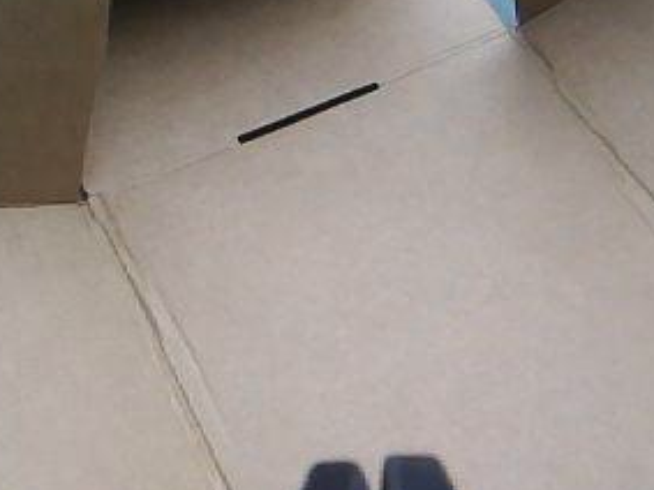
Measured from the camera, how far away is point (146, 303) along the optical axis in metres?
0.39

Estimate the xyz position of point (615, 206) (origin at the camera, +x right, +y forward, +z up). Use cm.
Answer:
(10.0, 39.4, 1.3)

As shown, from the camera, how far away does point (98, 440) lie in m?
0.34

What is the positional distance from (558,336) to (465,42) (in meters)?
0.14

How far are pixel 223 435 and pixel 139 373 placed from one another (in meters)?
0.04

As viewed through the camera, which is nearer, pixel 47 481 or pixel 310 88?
pixel 47 481

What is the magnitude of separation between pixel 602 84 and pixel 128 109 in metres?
0.18

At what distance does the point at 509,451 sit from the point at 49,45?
19.9 cm

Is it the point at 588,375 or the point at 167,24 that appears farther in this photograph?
the point at 167,24

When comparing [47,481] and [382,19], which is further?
[382,19]

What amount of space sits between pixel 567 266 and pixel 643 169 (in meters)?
0.05

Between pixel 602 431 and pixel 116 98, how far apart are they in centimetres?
22.3

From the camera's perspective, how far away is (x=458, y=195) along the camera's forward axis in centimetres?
40.4

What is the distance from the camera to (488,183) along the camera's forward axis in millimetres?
405

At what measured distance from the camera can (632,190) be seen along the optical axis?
1.306ft

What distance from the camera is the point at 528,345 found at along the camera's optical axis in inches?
14.46

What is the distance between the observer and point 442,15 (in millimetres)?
455

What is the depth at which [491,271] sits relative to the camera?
384 mm

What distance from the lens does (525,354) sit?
36.5 cm

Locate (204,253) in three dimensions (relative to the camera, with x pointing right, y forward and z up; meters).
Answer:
(-0.043, 0.399, -0.003)

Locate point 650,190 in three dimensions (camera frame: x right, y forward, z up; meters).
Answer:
(0.113, 0.397, 0.019)
